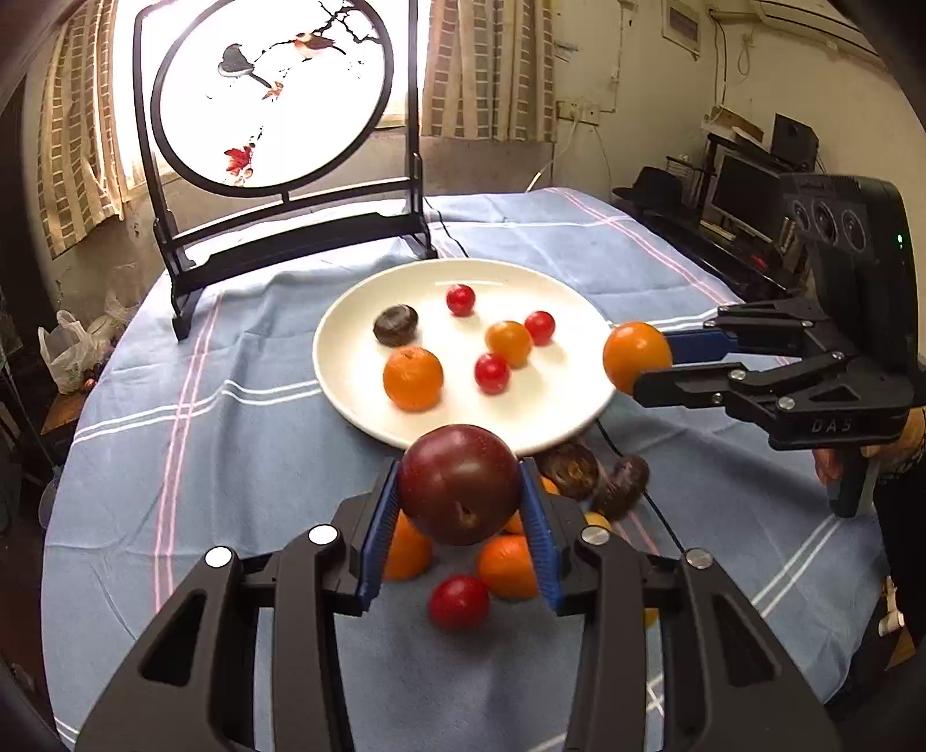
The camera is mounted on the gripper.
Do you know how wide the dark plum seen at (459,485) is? about 3.9 cm
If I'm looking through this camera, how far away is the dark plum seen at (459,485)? about 10.1 cm
